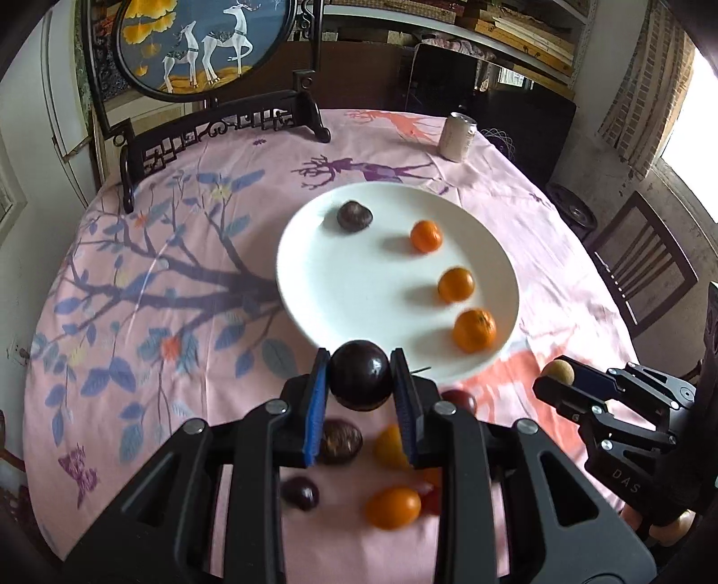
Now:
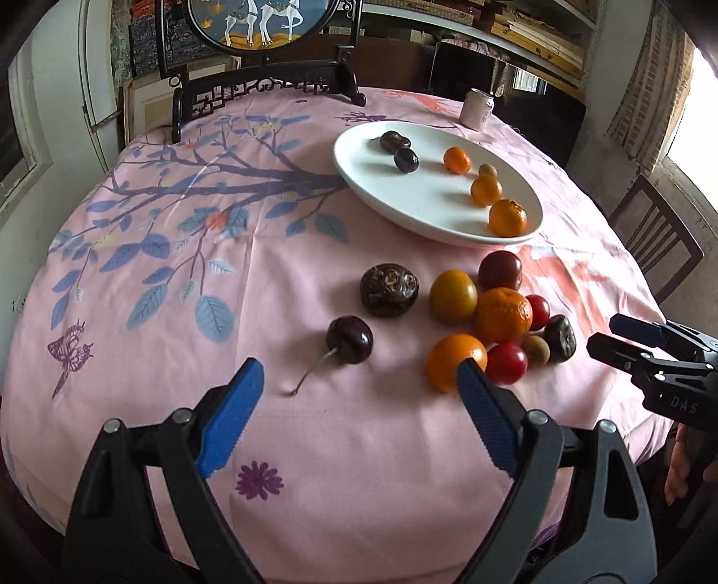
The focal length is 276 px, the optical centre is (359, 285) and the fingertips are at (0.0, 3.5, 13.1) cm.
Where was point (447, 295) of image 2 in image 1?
[390, 450]
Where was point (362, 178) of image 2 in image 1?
[313, 286]
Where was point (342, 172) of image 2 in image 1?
[280, 292]
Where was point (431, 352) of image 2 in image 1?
[372, 501]
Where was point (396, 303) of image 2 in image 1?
[340, 458]
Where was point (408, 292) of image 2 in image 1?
[352, 446]
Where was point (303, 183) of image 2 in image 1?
[250, 293]
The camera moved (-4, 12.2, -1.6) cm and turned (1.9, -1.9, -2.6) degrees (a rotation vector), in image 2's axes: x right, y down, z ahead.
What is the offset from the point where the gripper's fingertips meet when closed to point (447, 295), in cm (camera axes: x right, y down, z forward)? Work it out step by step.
Match in image 1: (390, 450)
Lens distortion: too large to triangulate
Estimated depth: about 17.8 cm
Right of the camera: about 5.9 cm
Down from the camera: about 0.7 cm
Offset = (right, down, depth) - fingertips = (5.9, 0.7, 17.8) - (0.0, 3.5, 13.1) = (5.9, -2.8, 4.7) cm
If I closed now, would that point be between the fingertips? no
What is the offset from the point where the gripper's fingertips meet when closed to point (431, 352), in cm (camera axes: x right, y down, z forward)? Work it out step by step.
Match in image 1: (372, 501)
Lens distortion: too large to triangulate
Estimated depth: about 16.1 cm
Right of the camera: about 4.4 cm
Down from the camera: about 4.1 cm
Offset = (right, down, depth) - fingertips = (4.4, 4.1, 16.1) - (0.0, 3.5, 13.1) = (4.4, 0.6, 3.0) cm
If I closed now, would that point be between the fingertips? no
